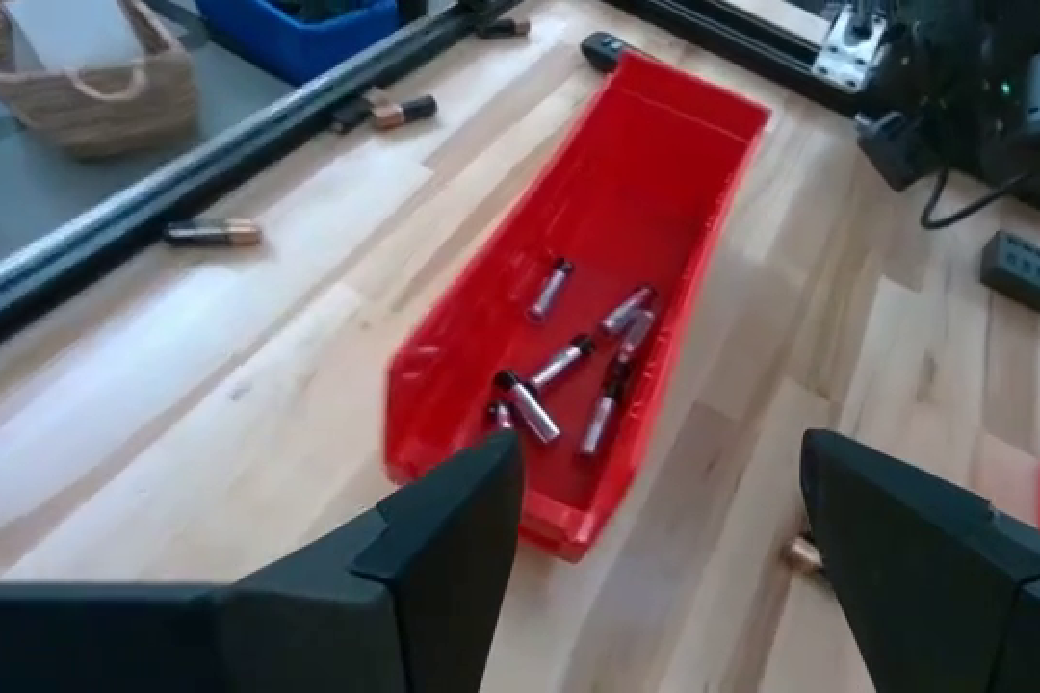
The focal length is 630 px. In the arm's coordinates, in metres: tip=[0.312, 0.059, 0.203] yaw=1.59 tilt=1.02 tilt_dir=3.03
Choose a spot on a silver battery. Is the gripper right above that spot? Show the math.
Silver battery: pixel (617, 320)
Going straight down, the gripper lands at: (542, 683)
Gap right in the picture ≈ 0.029 m
Gap up in the picture ≈ 0.196 m
Picture right, in the arm's axes = (cos(yaw), sin(yaw)) = (cos(1.59), sin(1.59)) = (-0.019, 1.000)
Picture up, in the arm's axes = (-sin(yaw), cos(yaw)) = (-1.000, -0.019)
Move = gap right × picture right + gap up × picture up = 0.029 × (-0.019, 1.000) + 0.196 × (-1.000, -0.019) = (-0.197, 0.025) m
New position = tip + move = (0.312, 0.059) + (-0.197, 0.025) = (0.115, 0.084) m
Length of the move = √((-0.197)² + 0.025²) = 0.199 m
Lined up (within 0.02 m)? 0.199 ≥ 0.02, so no
